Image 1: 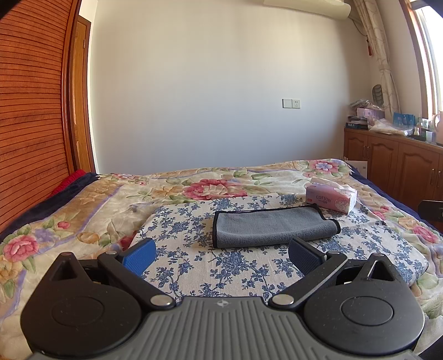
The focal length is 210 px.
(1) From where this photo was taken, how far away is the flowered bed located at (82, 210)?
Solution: 62.4 centimetres
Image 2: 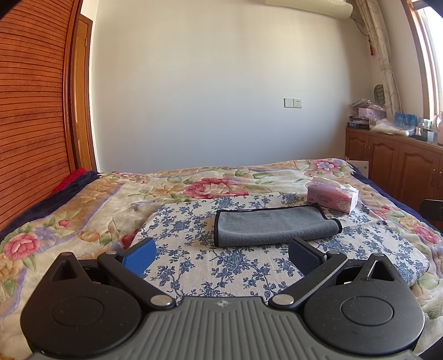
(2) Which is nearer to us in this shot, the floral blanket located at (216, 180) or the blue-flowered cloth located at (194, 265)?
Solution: the blue-flowered cloth
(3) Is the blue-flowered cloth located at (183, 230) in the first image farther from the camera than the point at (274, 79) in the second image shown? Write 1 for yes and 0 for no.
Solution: 0
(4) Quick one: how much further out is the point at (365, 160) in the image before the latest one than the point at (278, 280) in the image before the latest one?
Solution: 117.9 centimetres
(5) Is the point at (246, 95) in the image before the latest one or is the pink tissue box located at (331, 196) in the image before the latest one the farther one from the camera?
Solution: the point at (246, 95) in the image before the latest one
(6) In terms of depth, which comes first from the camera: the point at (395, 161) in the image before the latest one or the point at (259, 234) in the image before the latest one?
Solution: the point at (259, 234) in the image before the latest one
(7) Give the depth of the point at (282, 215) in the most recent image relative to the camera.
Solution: 55.2 centimetres
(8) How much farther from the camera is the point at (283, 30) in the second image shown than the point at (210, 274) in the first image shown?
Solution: 111.7 centimetres
